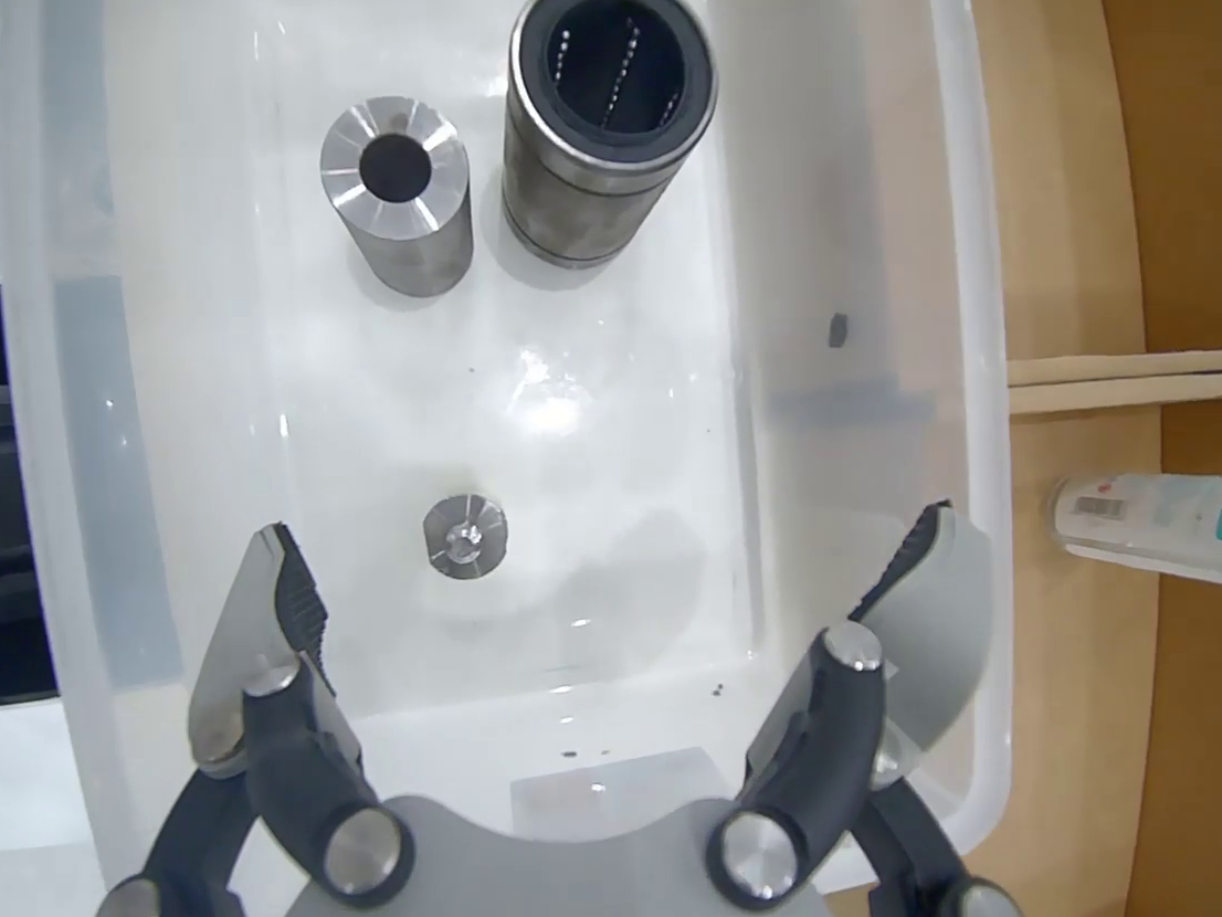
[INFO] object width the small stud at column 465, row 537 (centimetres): 2.3
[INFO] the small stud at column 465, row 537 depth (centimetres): 14.9
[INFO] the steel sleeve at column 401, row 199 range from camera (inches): 5.5
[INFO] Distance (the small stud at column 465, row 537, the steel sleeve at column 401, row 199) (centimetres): 9.3
